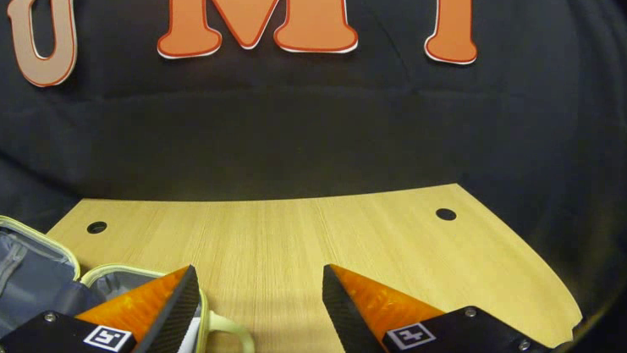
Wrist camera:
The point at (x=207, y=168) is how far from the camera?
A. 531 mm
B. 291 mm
A.
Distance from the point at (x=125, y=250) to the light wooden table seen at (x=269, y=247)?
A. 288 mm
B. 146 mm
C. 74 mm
A.
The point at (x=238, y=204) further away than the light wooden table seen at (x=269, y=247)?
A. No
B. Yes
B.
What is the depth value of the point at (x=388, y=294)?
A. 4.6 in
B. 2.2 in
A.
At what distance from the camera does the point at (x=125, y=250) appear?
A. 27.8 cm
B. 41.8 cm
B.
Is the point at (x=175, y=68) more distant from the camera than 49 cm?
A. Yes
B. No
B.
